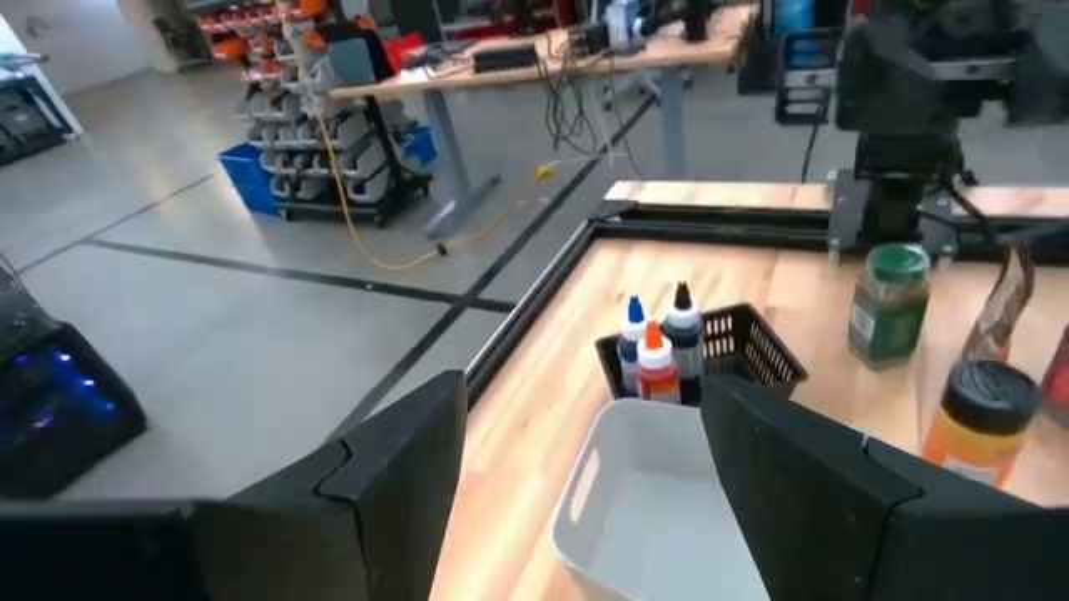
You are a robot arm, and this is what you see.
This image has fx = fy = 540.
A list of the two items meant to run from right to left was accidentally written left to right. Which item heads that mistaken list, the bottle at <658, 374> or the green-lidded jar?
Answer:
the bottle
If this image were mirrored top-to-bottom, would the green-lidded jar then be to the left or right of the bottle at <658, 374>?
Answer:
right
If only the right half of the picture were kept, would the part of the black bin at <744, 351> be cropped out?
Answer:
no
To centre the black bin at <744, 351> by trimming the frame, which side should I trim, right or left?
Answer:
left
